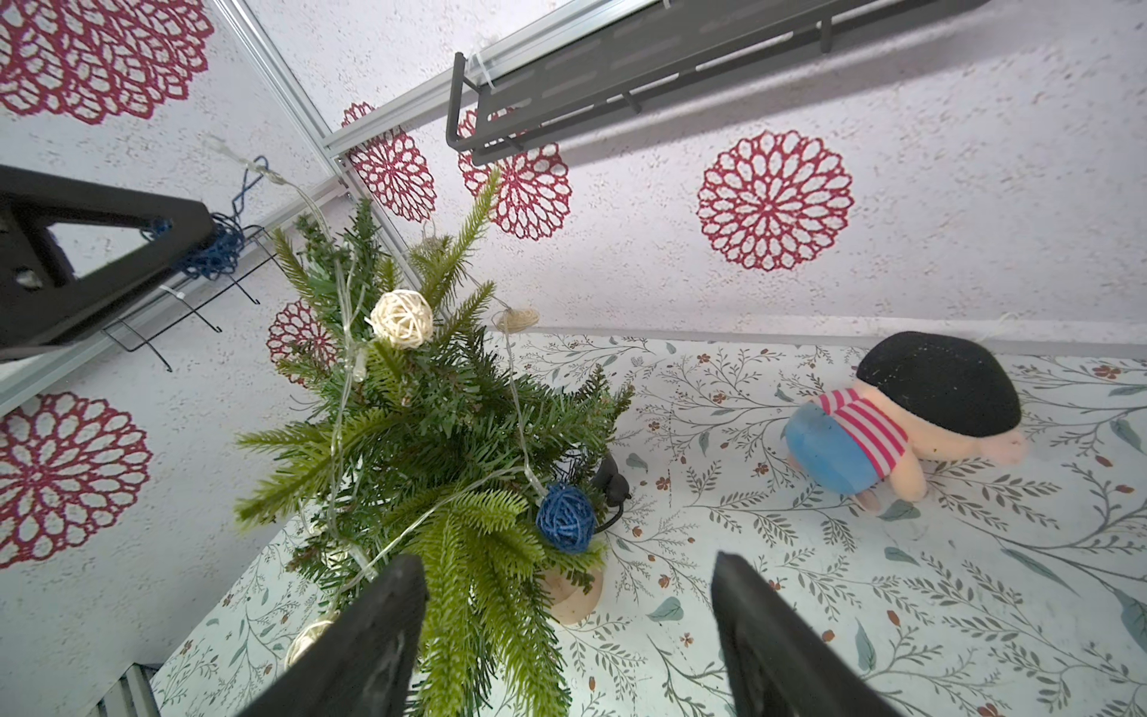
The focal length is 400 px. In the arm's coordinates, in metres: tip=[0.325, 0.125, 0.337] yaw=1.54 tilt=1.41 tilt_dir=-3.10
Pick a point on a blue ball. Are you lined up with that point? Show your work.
Blue ball: pixel (565, 518)
Where the gripper would land if lowered straight down: below the picture
Offset right in the picture ≈ -0.036 m
Offset up in the picture ≈ 0.067 m
Picture right, in the arm's axes = (cos(yaw), sin(yaw)) = (cos(1.54), sin(1.54)) = (0.031, 1.000)
Picture up, in the arm's axes = (-sin(yaw), cos(yaw)) = (-1.000, 0.031)
Move = offset right × picture right + offset up × picture up = -0.036 × (0.031, 1.000) + 0.067 × (-1.000, 0.031) = (-0.068, -0.034) m
Target = tip + move = (0.325, 0.125) + (-0.068, -0.034) = (0.257, 0.091) m
Length of the move = √((-0.068)² + (-0.034)²) = 0.076 m
Lined up (within 0.02 m)? 0.076 ≥ 0.02, so no
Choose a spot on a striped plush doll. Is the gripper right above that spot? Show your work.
Striped plush doll: pixel (899, 423)
Where the gripper would land if lowered straight down: below the picture
Offset right in the picture ≈ 0.201 m
Offset up in the picture ≈ 0.200 m
Picture right, in the arm's axes = (cos(yaw), sin(yaw)) = (cos(1.54), sin(1.54)) = (0.031, 1.000)
Picture up, in the arm's axes = (-sin(yaw), cos(yaw)) = (-1.000, 0.031)
Move = offset right × picture right + offset up × picture up = 0.201 × (0.031, 1.000) + 0.200 × (-1.000, 0.031) = (-0.194, 0.207) m
Target = tip + move = (0.325, 0.125) + (-0.194, 0.207) = (0.131, 0.332) m
Length of the move = √((-0.194)² + 0.207²) = 0.284 m
Lined up (within 0.02 m)? 0.284 ≥ 0.02, so no
